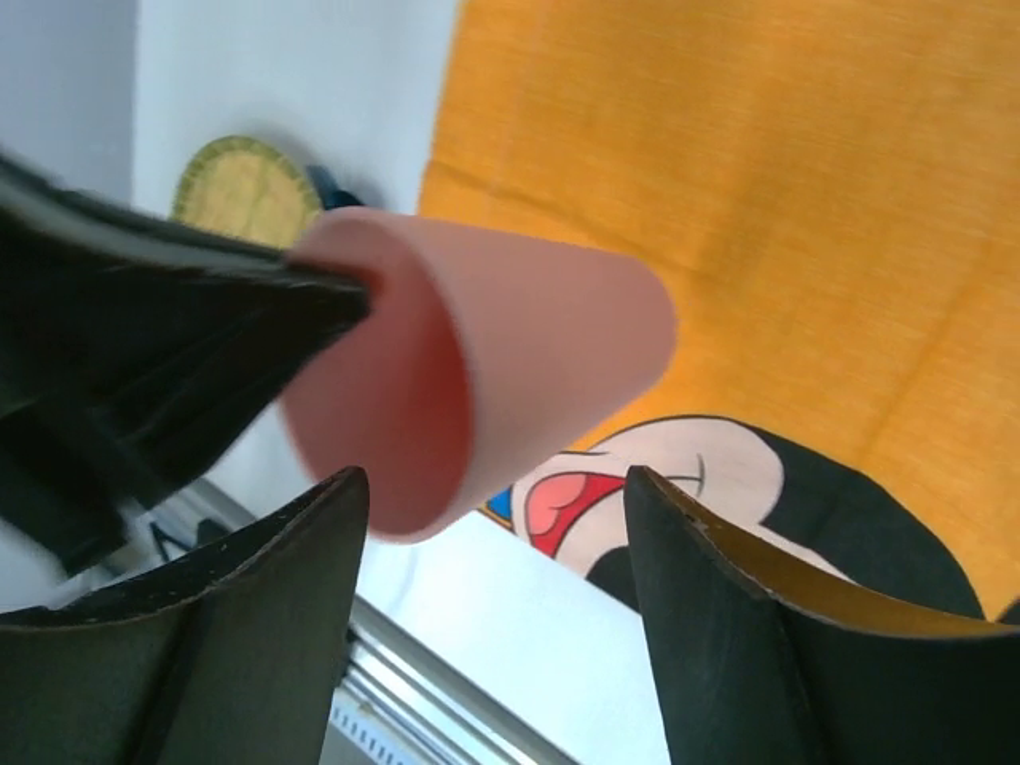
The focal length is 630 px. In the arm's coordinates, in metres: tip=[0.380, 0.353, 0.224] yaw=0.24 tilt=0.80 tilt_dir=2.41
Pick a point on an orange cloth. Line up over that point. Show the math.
Orange cloth: at (805, 158)
Spot straight below the gripper: (524, 454)
Offset right in the image ≈ 0.042 m
Offset up in the image ≈ 0.089 m
Image right, in the arm's axes = (cos(yaw), sin(yaw)) = (cos(0.24), sin(0.24)) = (0.971, 0.238)
Image up, in the arm's axes = (-sin(yaw), cos(yaw)) = (-0.238, 0.971)
Move = offset right * image right + offset up * image up = 0.042 * (0.971, 0.238) + 0.089 * (-0.238, 0.971) = (0.020, 0.096) m
Target = tip + move = (0.380, 0.353) + (0.020, 0.096) = (0.400, 0.449) m
Length of the move = sqrt(0.020^2 + 0.096^2) = 0.098 m
Lined up before the move (within 0.02 m)? 0.098 >= 0.02, so no
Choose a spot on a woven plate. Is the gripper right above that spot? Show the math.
Woven plate: at (243, 190)
Spot straight below the gripper: (524, 454)
Offset right in the image ≈ -0.326 m
Offset up in the image ≈ 0.086 m
Image right, in the arm's axes = (cos(yaw), sin(yaw)) = (cos(0.24), sin(0.24)) = (0.971, 0.238)
Image up, in the arm's axes = (-sin(yaw), cos(yaw)) = (-0.238, 0.971)
Move = offset right * image right + offset up * image up = -0.326 * (0.971, 0.238) + 0.086 * (-0.238, 0.971) = (-0.337, 0.006) m
Target = tip + move = (0.380, 0.353) + (-0.337, 0.006) = (0.043, 0.359) m
Length of the move = sqrt((-0.337)^2 + 0.006^2) = 0.337 m
Lined up (within 0.02 m)? 0.337 >= 0.02, so no
